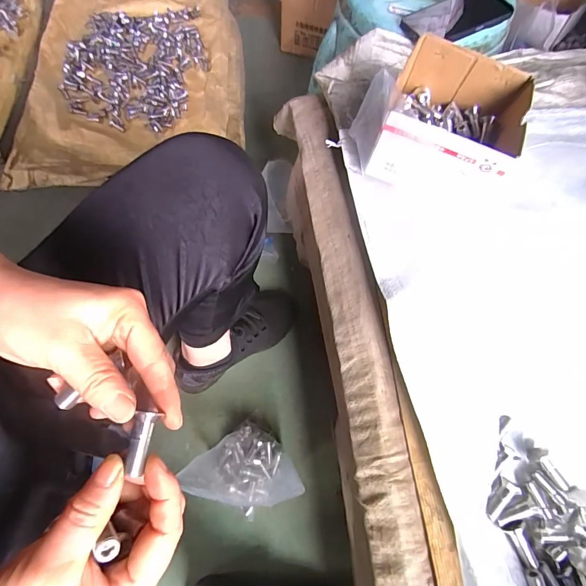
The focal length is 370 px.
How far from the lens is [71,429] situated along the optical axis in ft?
0.965

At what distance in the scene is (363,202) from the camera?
414 mm

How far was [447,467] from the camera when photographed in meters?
0.322

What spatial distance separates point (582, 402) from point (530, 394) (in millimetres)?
49

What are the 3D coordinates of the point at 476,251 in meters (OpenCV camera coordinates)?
(0.185, -0.041, 0.371)

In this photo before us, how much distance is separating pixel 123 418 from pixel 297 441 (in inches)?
18.72

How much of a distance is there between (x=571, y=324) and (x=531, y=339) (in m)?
0.046

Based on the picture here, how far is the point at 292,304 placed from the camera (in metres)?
0.696

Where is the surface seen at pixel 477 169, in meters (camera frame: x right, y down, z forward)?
(0.176, -0.118, 0.351)

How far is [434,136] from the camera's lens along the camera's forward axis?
0.342 metres

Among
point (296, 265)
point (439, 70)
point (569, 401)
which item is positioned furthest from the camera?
point (296, 265)

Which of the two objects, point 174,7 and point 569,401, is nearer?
point 569,401

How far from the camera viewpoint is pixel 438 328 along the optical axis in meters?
0.365

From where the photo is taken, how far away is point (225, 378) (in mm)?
663

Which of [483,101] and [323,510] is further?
[323,510]

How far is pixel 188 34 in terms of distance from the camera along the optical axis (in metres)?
1.037

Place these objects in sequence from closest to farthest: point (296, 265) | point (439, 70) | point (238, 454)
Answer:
1. point (439, 70)
2. point (238, 454)
3. point (296, 265)

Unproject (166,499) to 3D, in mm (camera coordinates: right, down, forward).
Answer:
(-67, 110, 197)

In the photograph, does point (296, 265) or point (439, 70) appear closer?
point (439, 70)

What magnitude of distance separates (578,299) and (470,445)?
188 mm

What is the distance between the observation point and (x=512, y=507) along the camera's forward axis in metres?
0.308

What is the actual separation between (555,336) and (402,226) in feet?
0.605

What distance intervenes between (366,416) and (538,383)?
166 millimetres
